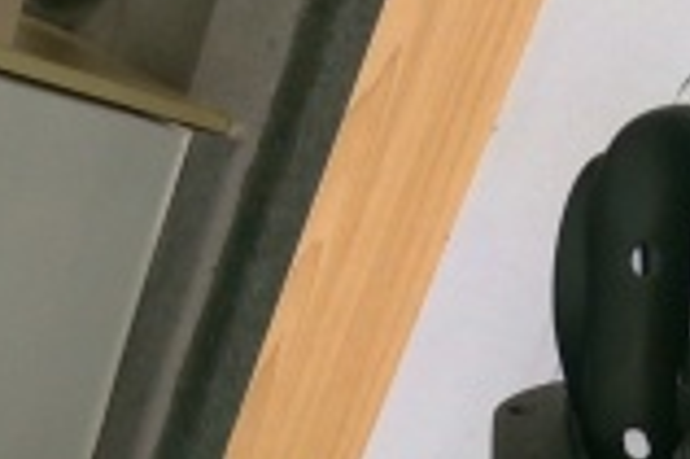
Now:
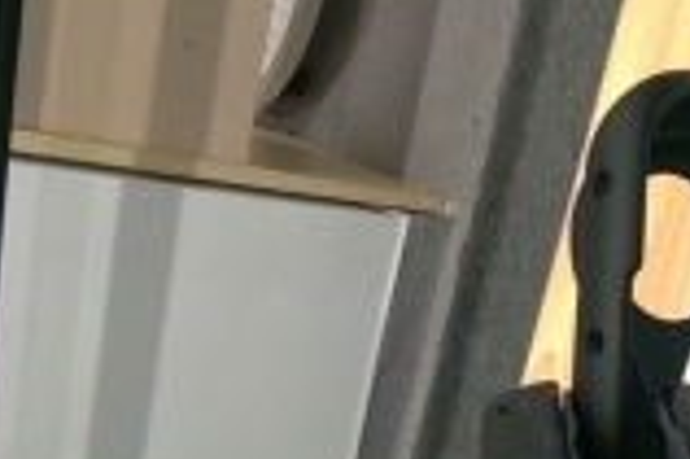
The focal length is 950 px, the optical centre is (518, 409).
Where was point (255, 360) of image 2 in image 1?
[6, 263]
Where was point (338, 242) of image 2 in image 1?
[111, 148]
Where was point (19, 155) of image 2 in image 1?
out of view
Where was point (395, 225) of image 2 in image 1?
[175, 138]
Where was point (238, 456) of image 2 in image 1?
out of view
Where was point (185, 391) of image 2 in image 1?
out of view
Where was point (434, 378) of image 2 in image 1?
[205, 303]
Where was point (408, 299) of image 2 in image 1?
[183, 218]
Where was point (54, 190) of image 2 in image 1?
out of view
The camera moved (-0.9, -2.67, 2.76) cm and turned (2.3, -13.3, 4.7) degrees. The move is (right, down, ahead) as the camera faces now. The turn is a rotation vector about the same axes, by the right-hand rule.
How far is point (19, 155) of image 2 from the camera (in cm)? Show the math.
Same point in image 1: out of view, so can't triangulate
Estimated depth ~ 107.8 cm
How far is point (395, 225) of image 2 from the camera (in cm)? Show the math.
Same point in image 1: (175, 138)
Lens distortion: small
Corrected for the turn = (175, 138) rotated by (-2.3, 13.3, -4.7) degrees = (393, 211)
Shift in y = 211 - 225 = -14 px
Pixels from centre = 211 - 409 = -198 px
Depth = (focal length * move down - pixels from centre * move ahead) / shift = (950 * (-2.67) - (-198) * 2.76) / (-14) = (-2536.5 - (-546.48)) / (-14) = -1990.02 / (-14) = 142.1 cm
